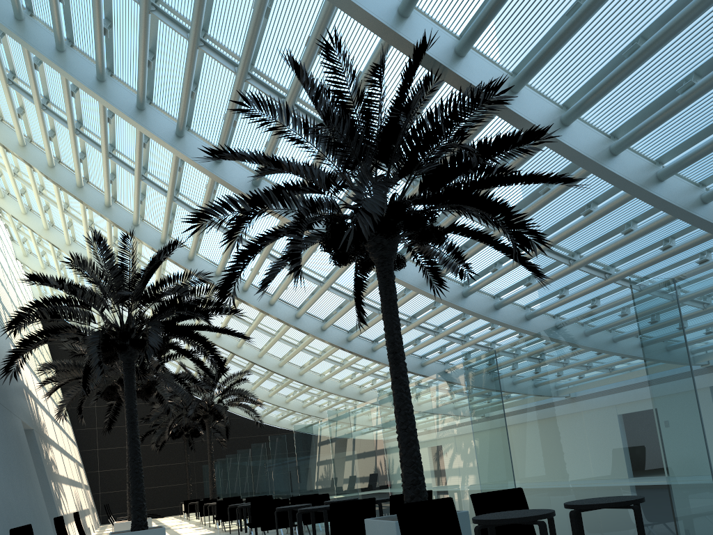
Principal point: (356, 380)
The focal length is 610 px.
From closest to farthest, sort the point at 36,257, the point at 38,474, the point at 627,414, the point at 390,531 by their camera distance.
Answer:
the point at 627,414, the point at 390,531, the point at 38,474, the point at 36,257

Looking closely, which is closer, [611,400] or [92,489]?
[611,400]

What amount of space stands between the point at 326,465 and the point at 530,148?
9.01m

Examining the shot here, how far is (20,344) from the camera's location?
11.4 meters

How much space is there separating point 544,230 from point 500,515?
8.87 m

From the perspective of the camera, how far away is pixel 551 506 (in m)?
7.13

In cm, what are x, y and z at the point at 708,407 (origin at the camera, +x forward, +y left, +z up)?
(516, -299, -23)

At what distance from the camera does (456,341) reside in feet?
61.4

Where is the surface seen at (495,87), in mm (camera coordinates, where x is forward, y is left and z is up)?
(6767, -1549, 3266)

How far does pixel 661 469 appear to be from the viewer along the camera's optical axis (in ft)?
18.5

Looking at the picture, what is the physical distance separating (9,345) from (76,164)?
563 cm

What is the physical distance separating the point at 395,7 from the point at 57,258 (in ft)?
74.3

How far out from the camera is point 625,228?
38.1 ft

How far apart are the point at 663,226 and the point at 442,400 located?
5364 millimetres

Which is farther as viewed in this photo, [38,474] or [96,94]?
[38,474]

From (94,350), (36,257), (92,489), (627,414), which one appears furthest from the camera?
(92,489)

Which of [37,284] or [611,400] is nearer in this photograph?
[611,400]

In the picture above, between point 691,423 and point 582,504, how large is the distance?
3.73 feet

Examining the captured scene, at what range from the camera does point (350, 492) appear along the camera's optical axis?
12.9 m

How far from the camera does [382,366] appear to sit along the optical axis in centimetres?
2236

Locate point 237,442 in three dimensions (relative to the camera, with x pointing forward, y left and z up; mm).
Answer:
(37355, 7305, -3781)

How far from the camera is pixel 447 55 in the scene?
8.65 metres

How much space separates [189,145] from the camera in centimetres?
1346
